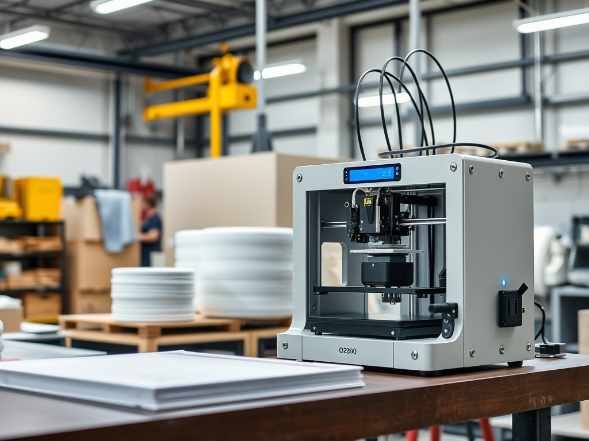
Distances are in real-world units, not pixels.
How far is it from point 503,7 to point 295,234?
980 cm

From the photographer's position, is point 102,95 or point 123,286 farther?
point 102,95

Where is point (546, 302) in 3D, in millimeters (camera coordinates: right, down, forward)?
(2637, 859, 8188)

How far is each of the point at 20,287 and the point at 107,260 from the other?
110 cm

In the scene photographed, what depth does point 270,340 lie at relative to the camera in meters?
4.36

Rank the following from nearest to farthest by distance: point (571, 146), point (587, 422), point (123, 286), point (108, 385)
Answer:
point (108, 385), point (123, 286), point (587, 422), point (571, 146)

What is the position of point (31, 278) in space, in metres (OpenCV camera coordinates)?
(-3.23, 0.71, 9.61)

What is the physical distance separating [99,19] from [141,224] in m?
3.91

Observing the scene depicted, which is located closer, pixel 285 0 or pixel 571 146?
pixel 571 146

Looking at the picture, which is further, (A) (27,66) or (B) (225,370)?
(A) (27,66)

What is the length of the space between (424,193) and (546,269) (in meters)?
6.23

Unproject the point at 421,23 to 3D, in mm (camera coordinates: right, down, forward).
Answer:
(1885, -2915, 11562)

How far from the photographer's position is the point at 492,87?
35.2ft

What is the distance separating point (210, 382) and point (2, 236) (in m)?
9.42

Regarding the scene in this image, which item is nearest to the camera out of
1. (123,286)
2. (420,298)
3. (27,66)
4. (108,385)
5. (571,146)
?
(108,385)

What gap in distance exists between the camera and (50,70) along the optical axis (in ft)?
44.1

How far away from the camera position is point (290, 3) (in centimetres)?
1235

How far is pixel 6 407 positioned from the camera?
1.16 meters

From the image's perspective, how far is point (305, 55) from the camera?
13328 millimetres

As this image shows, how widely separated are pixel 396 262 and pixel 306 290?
0.75 feet

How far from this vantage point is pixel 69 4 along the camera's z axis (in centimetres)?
1252

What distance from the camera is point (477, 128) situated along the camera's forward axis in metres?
10.8

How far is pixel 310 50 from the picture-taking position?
13.3 metres
